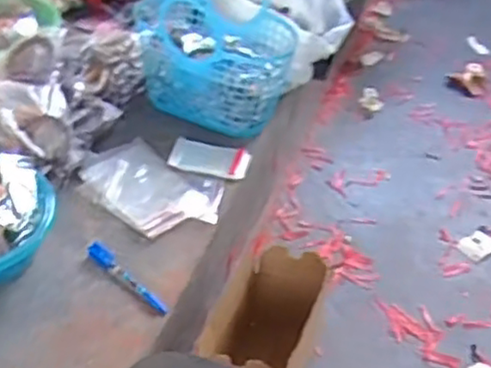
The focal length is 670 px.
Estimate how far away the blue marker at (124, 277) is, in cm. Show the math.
Edges: (88, 245), (167, 313)
Real size parallel to the image plane ≈ 14.2 cm
Apparent size = √((167 − 88)² + (313 − 245)²) = 104 px
Distance = focal length × real size / apparent size = 670 × 14.2 / 104 = 91.5 cm
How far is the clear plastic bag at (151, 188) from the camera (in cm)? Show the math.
Edges: (89, 158), (215, 224)
Real size parallel to the image plane ≈ 22.0 cm
Apparent size = √((215 − 89)² + (224 − 158)²) = 142 px
Distance = focal length × real size / apparent size = 670 × 22.0 / 142 = 103.8 cm
